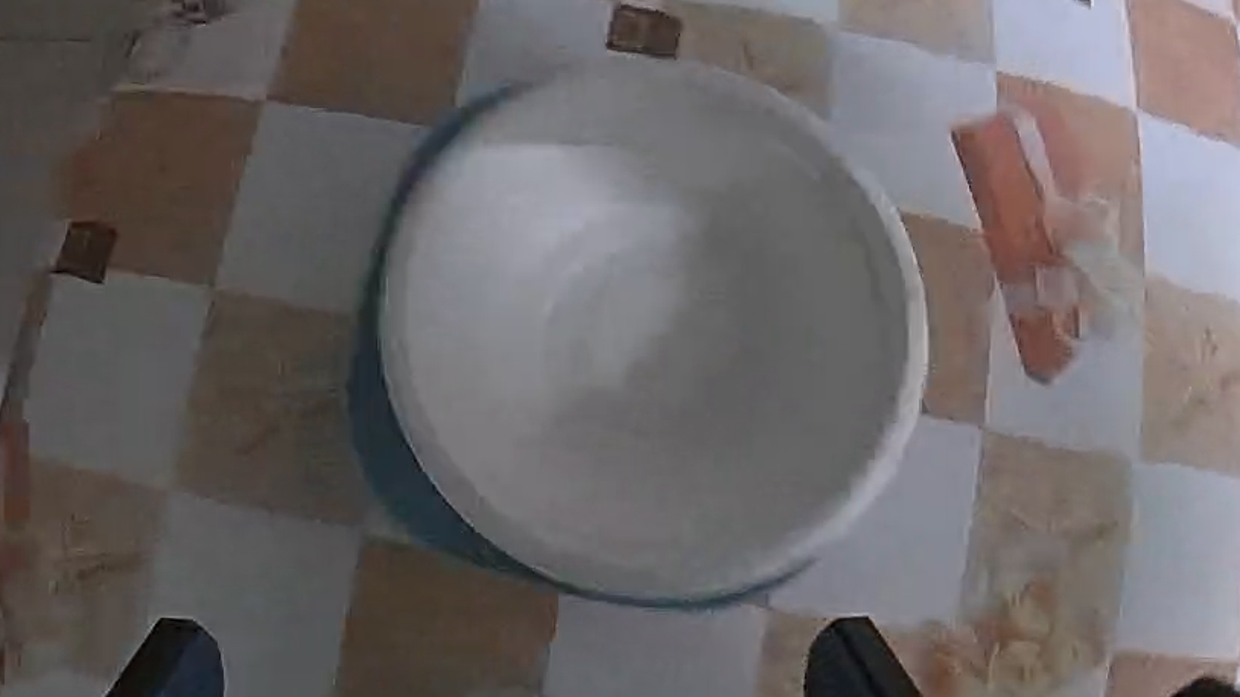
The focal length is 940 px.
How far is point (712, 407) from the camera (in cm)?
25.4
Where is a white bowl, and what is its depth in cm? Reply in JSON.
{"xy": [656, 337], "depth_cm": 25.9}
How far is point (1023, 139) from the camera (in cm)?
28.5
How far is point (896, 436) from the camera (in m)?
0.208
